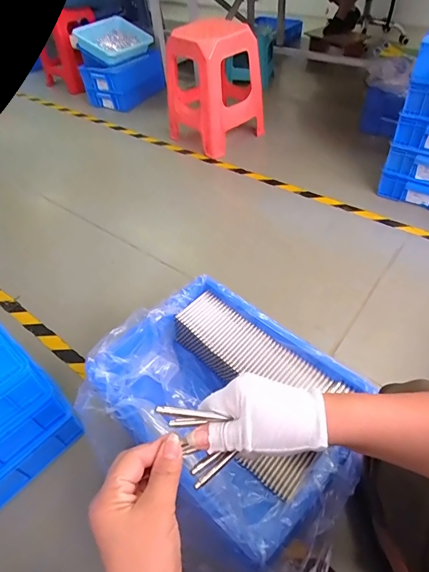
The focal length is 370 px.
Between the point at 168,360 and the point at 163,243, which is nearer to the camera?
the point at 168,360

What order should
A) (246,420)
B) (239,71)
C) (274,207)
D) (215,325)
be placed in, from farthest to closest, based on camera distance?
1. (239,71)
2. (274,207)
3. (215,325)
4. (246,420)

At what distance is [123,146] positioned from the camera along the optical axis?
5.515 ft

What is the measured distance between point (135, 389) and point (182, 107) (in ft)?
4.251

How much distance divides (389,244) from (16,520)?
49.72 inches

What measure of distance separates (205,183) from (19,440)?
119.0cm

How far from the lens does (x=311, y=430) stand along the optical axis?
0.301m

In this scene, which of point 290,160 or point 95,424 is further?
point 290,160

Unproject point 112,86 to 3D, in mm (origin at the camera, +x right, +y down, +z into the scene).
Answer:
(-524, -1026, 1891)

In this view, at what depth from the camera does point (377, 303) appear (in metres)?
1.175

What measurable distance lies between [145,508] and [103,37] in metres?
2.216

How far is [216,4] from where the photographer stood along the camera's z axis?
2001 millimetres

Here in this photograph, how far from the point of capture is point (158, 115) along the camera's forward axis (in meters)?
2.040

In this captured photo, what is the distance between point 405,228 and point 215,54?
3.023 feet

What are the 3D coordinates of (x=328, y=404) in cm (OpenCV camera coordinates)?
(9.9, 10.4, 32.0)

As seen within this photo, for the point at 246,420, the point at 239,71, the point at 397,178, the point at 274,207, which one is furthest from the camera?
the point at 239,71

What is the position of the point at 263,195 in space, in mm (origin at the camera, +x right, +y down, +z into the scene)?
(199, -365, 1476)

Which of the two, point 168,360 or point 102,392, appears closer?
point 102,392

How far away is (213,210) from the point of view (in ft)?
5.251

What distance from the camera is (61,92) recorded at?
2.210m

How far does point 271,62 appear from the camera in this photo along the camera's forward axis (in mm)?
1979

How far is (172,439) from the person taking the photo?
30.9cm

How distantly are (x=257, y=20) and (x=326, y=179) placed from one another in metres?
1.485
